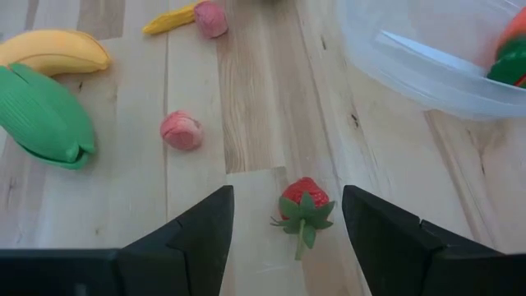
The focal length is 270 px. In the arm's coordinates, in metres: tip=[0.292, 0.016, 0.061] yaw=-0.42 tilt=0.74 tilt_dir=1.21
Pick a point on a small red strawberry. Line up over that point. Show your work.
Small red strawberry: pixel (306, 201)
Where the gripper would land: (287, 213)
Offset right in the picture ≈ 0.011 m
Offset up in the picture ≈ 0.006 m
Picture right, in the arm's axes = (cos(yaw), sin(yaw)) = (cos(-0.42), sin(-0.42)) = (0.913, -0.408)
Picture up, in the arm's axes = (-sin(yaw), cos(yaw)) = (0.408, 0.913)
Move = offset right × picture right + offset up × picture up = 0.011 × (0.913, -0.408) + 0.006 × (0.408, 0.913) = (0.012, 0.001) m
New position = tip + move = (0.292, 0.016) + (0.012, 0.001) = (0.304, 0.017) m
Distance to move = √(0.012² + 0.001²) = 0.012 m
Lined up before moving (within 0.02 m)? 0.012 < 0.02, so yes
